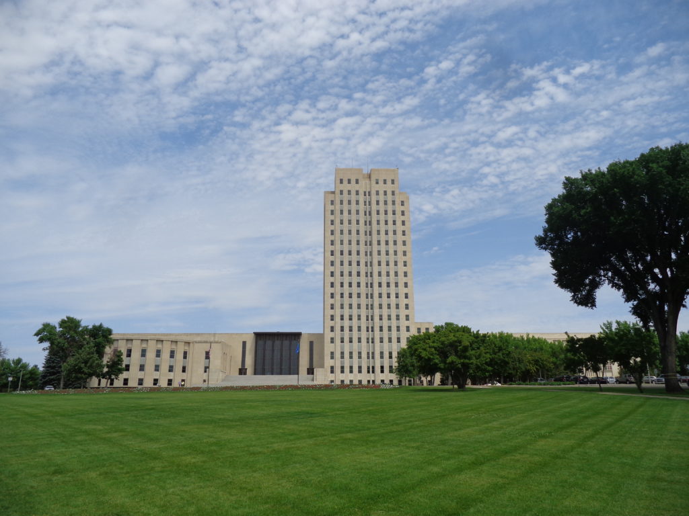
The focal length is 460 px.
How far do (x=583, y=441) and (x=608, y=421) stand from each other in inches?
293

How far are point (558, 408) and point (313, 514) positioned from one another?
25368mm

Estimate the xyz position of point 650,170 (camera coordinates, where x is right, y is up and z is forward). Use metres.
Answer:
(29.95, 8.60, 44.91)

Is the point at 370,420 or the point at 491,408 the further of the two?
the point at 491,408

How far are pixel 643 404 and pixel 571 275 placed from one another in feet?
78.5

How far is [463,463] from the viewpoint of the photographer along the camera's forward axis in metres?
12.4

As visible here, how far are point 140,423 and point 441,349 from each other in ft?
149

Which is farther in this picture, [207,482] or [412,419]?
[412,419]

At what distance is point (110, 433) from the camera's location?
18.4 m

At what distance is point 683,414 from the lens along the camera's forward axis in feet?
83.7

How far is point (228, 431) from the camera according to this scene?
18.3 metres

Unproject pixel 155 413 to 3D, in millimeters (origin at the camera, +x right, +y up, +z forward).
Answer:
(-10900, -8996, 26484)

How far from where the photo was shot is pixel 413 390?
65188mm

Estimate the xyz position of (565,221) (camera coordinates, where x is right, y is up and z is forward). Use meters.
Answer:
(24.61, 4.08, 51.06)

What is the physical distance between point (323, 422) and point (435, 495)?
12.6 meters

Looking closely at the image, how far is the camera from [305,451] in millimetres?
14109

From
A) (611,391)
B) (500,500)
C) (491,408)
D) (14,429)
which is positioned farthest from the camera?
(611,391)

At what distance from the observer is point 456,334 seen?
60562 mm

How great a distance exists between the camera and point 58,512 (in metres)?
8.70

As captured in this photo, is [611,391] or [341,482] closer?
[341,482]

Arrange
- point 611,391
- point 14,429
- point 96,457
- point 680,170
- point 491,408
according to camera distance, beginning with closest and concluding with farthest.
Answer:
point 96,457, point 14,429, point 491,408, point 680,170, point 611,391

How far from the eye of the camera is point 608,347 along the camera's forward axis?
179 feet

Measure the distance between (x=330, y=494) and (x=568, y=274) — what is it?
52.0 meters
